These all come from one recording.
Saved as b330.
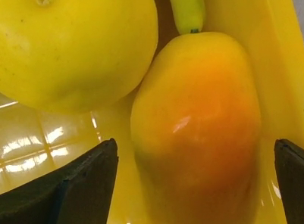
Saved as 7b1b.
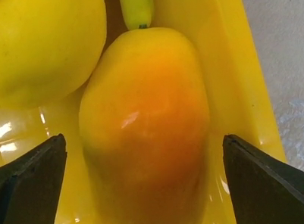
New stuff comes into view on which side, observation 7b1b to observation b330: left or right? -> left
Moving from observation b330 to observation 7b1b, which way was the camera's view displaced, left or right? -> right
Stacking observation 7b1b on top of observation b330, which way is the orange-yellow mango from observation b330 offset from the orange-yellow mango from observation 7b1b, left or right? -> right
